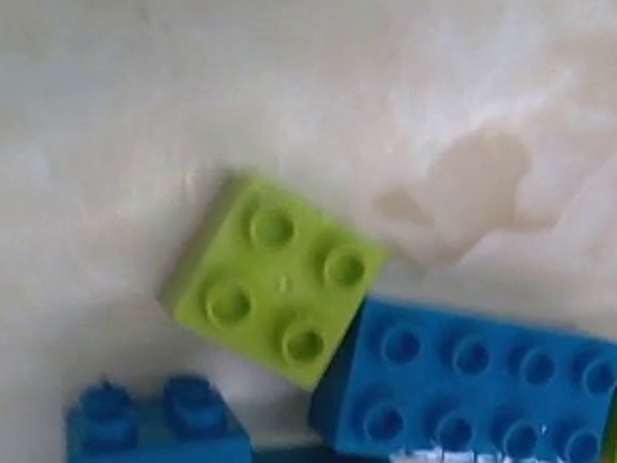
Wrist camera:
depth to the square lime-green brick near x=272, y=274: 15.9 centimeters
the long blue brick near x=468, y=387 distance from point x=71, y=402: 8.1 centimeters
depth of point x=498, y=368: 17.5 centimeters
point x=250, y=94 depth estimate: 17.5 centimeters
measured depth of point x=532, y=412: 17.8 centimeters
distance camera to the long blue brick near x=468, y=387: 17.3 centimeters
distance between point x=161, y=331 and the square lime-green brick near x=272, y=274: 3.1 centimeters
